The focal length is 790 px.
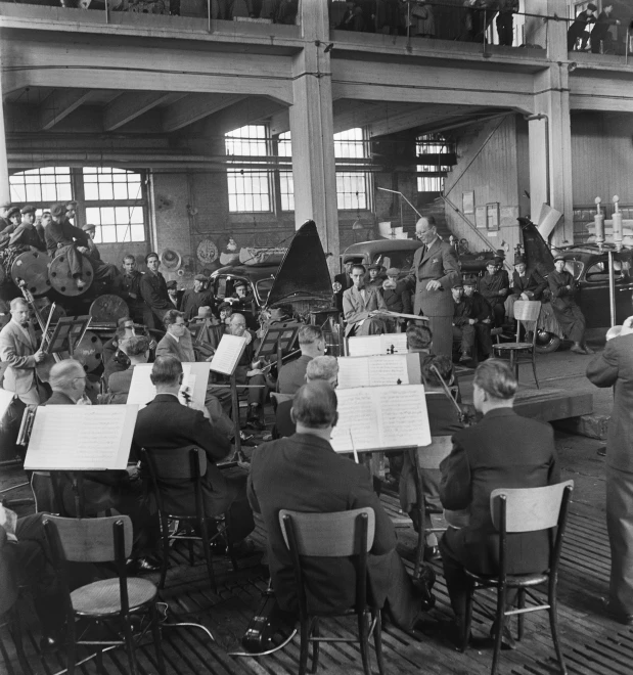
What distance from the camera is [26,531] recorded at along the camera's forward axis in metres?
3.84

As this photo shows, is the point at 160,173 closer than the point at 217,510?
No

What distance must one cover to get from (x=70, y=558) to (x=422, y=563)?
231 centimetres

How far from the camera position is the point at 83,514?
173 inches

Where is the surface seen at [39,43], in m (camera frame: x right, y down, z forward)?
(-4.35, -4.61, 12.46)

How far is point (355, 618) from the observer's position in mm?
4203

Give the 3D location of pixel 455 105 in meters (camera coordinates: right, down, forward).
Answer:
(3.28, -5.47, 18.77)

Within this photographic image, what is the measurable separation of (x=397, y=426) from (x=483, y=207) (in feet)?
64.1

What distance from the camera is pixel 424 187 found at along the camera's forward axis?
963 inches

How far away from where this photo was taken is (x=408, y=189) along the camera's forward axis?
24.1 metres

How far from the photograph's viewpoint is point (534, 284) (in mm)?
13938

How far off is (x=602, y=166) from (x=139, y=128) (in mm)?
12386

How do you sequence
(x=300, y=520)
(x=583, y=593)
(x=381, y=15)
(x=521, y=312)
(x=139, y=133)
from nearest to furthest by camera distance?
(x=300, y=520) → (x=583, y=593) → (x=521, y=312) → (x=381, y=15) → (x=139, y=133)

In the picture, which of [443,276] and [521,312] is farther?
[521,312]

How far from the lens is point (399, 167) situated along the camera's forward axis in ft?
78.1

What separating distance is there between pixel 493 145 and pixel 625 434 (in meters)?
19.6

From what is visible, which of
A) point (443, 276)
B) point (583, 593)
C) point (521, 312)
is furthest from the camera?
point (521, 312)

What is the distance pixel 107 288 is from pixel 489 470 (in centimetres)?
850

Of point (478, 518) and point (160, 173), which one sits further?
point (160, 173)

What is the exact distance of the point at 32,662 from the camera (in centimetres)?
388

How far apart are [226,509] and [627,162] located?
20242 mm

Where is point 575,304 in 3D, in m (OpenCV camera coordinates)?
(4.41, -0.57, 13.53)

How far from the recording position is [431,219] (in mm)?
7699
